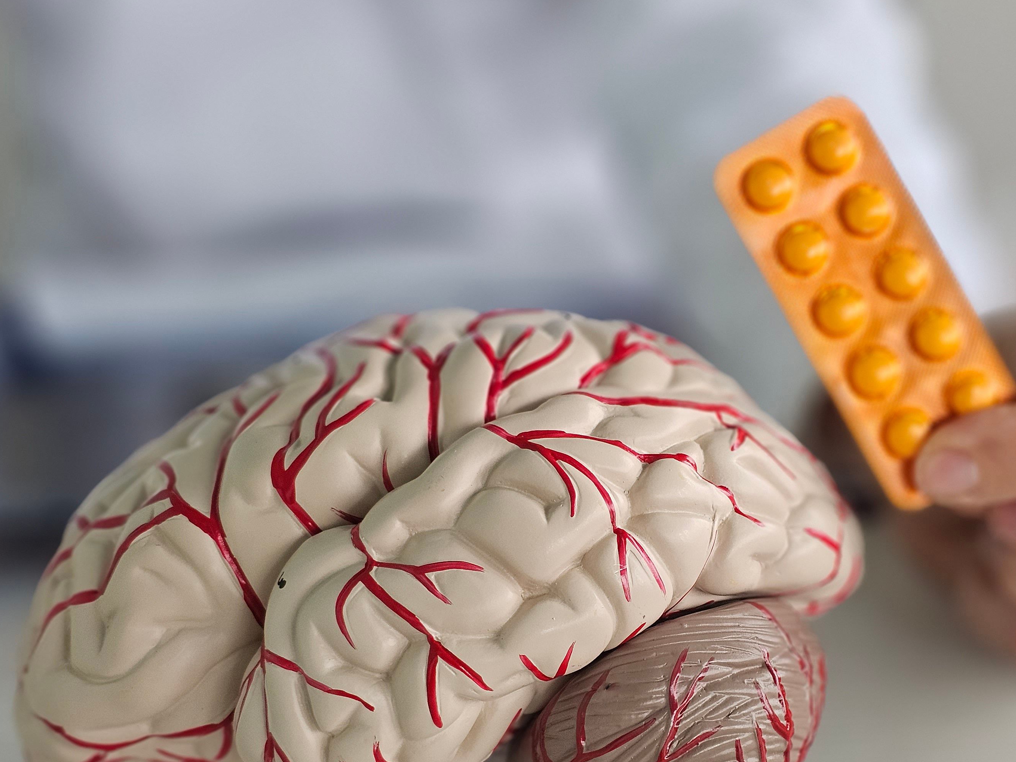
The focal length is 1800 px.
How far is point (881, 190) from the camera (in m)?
0.392
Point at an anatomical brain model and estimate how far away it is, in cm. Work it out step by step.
Position in the image: (446, 592)
Endpoints: (23, 641), (857, 549)
Size in the image = √((857 - 23)² + (641 - 549)²) = 839 px
Actual size ≈ 16.6 cm
Distance = focal length · actual size / size in the image = 1800 · 16.6 / 839 = 35.6 cm
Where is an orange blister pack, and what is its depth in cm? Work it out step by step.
Position in the image: (860, 285)
Endpoints: (781, 125), (925, 503)
Size in the image = √((925 - 781)² + (503 - 125)²) = 404 px
Actual size ≈ 8.9 cm
Distance = focal length · actual size / size in the image = 1800 · 8.9 / 404 = 39.7 cm
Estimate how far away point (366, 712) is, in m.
0.341
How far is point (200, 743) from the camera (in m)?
0.372
